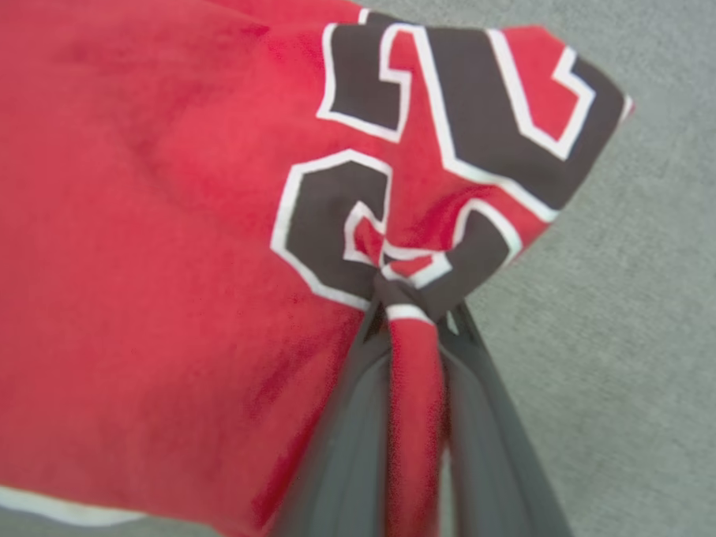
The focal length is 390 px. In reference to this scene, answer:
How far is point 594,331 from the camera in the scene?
0.132m

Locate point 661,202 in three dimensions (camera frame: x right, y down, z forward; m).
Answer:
(0.121, -0.027, 0.137)

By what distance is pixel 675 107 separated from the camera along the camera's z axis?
0.142 meters

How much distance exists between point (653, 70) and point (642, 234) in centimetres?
7.1

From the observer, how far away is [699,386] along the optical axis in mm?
138

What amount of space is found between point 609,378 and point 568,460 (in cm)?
3.4

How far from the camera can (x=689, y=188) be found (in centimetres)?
14.0

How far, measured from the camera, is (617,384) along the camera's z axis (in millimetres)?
133

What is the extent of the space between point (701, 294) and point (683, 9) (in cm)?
13.1

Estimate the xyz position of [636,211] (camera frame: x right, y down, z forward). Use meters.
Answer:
(0.109, -0.023, 0.136)

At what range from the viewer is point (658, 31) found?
0.145 meters

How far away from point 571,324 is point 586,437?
0.142 feet

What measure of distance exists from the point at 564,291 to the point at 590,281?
0.012m

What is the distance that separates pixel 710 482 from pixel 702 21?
0.680 ft

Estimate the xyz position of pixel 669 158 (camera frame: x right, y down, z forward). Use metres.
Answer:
(0.128, -0.046, 0.139)

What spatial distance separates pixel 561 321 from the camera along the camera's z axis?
13.0 centimetres

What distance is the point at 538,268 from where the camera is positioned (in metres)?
0.129

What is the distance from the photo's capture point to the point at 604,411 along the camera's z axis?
13.3 centimetres
